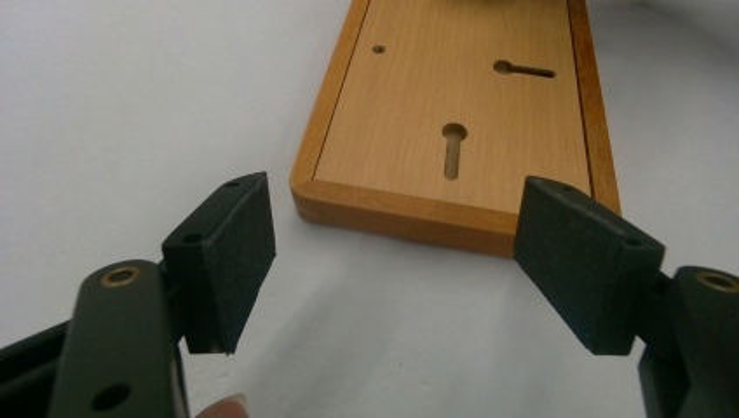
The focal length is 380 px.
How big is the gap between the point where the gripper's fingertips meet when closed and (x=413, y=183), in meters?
0.039

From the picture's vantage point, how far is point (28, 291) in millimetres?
137

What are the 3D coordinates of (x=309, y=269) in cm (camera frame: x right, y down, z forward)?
(-2.3, 2.3, 14.4)

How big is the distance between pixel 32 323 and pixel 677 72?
0.321 meters

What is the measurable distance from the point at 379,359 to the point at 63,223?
0.137 m

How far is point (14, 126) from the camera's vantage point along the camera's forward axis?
17.9 centimetres

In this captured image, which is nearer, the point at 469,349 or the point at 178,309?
the point at 178,309

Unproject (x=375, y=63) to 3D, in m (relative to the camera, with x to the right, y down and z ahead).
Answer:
(0.003, -0.069, 0.179)

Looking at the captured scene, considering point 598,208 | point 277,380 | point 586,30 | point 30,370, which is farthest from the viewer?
point 586,30

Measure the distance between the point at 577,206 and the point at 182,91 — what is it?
0.189 meters

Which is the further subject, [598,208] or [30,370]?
[598,208]

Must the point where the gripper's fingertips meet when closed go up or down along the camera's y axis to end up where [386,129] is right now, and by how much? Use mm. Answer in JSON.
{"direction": "up", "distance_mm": 29}

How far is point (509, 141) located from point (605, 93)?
3.45 inches

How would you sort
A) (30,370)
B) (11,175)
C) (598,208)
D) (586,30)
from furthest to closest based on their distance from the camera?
(586,30) > (11,175) > (598,208) > (30,370)

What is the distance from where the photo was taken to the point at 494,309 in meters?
0.138

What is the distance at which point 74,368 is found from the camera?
0.051 meters

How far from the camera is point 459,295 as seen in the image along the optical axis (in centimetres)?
14.0

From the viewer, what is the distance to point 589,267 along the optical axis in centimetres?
8.0

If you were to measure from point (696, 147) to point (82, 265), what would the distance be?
0.898 ft

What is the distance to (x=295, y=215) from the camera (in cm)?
15.7

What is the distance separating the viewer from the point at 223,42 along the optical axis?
8.45 inches

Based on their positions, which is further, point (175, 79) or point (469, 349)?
point (175, 79)

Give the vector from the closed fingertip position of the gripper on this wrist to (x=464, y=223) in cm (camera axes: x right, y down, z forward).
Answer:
(2.9, 1.0, 2.9)

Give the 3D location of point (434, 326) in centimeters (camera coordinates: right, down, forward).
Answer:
(2.3, 4.2, 13.4)

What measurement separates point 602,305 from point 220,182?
0.146 meters

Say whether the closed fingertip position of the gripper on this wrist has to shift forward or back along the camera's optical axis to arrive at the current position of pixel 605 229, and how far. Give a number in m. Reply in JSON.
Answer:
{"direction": "back", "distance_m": 0.031}

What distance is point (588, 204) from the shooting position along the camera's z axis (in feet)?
0.281
